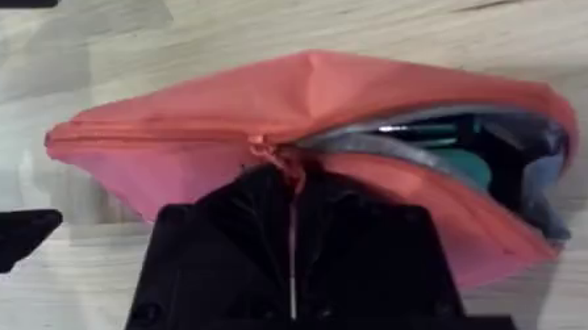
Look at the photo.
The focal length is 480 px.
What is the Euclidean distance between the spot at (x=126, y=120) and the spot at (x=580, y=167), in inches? roughly 7.8 in
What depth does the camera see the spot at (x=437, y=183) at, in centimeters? roughly 18.4 cm
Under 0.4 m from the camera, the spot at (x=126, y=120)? yep
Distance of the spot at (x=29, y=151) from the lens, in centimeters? roughly 33.4 cm
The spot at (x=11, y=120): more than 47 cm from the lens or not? nope
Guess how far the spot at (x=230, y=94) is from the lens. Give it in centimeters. roughly 20.6 cm
